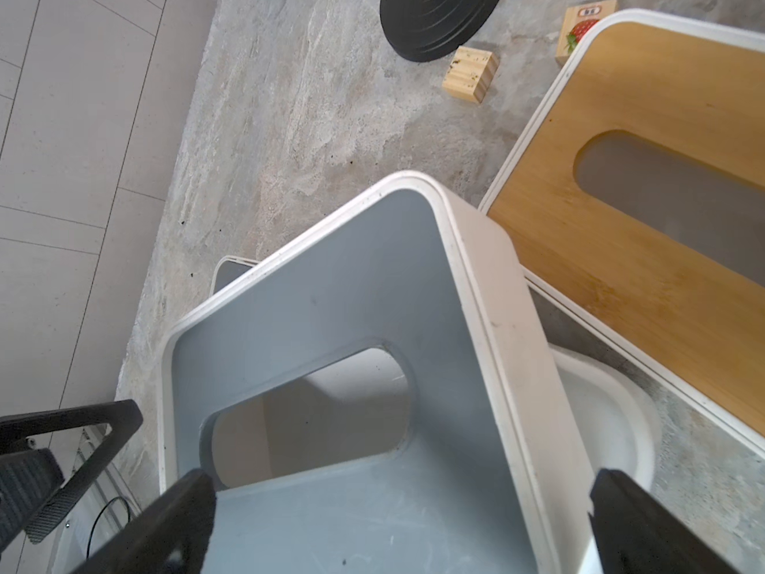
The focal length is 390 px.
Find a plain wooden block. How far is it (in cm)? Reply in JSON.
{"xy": [468, 78], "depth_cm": 28.2}
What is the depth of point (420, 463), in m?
0.11
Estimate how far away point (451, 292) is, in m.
0.11
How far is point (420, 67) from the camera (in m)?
0.33
